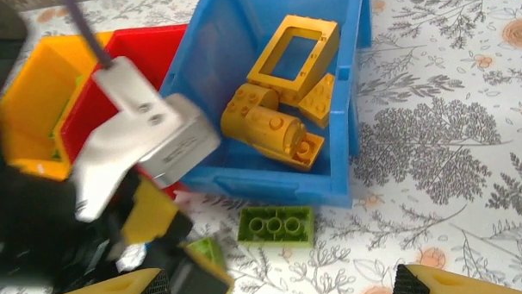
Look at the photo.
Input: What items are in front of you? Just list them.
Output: Blue, red and orange bins, yellow and green toy bricks, patterned cloth or covering
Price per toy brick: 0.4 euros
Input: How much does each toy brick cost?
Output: 0.4 euros
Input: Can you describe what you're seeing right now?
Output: I see a blue bin holding yellow toy bricks, with red and orange bins beside it and a green brick in front, on a white surface with a botanical pattern.
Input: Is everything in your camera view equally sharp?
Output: No, the dark and white object on the left is blurry, while the middle of the picture is clearer.
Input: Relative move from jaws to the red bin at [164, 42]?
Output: 129 millimetres left, 25 millimetres up and 331 millimetres forward
